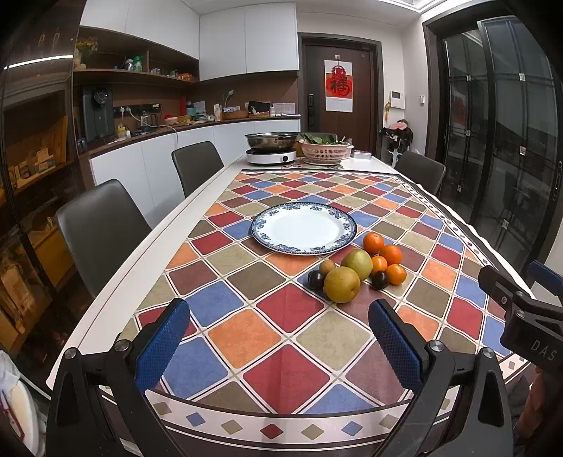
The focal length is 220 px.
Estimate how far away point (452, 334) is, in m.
0.20
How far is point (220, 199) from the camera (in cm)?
63.8
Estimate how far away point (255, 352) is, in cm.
22.3
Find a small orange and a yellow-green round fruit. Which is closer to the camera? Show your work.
Small orange: pixel (396, 272), depth ≈ 29.3 cm
Yellow-green round fruit: pixel (343, 283), depth ≈ 26.3 cm
Comparison: 26.3 < 29.3
Answer: yellow-green round fruit
